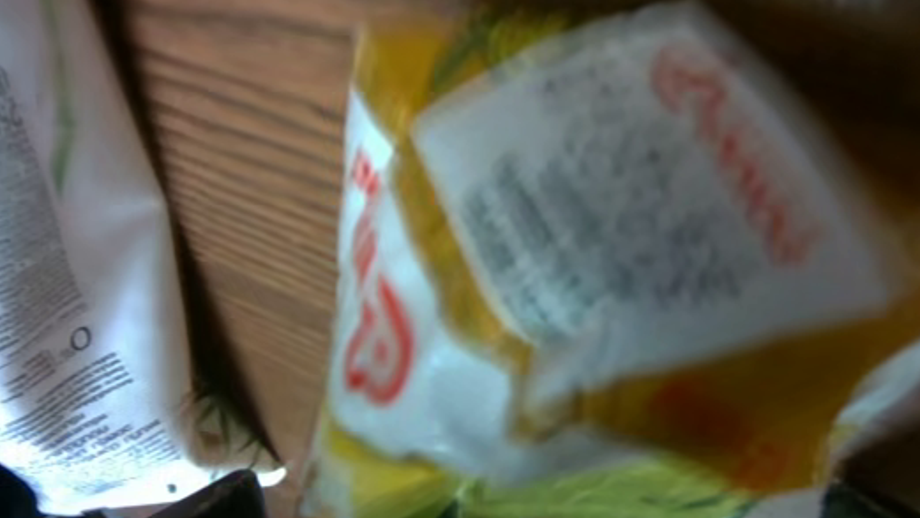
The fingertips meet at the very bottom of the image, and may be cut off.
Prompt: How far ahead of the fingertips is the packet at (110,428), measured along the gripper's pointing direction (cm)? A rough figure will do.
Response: About 5 cm.

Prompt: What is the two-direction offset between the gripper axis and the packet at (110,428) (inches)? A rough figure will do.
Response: 5 in left, then 1 in down.

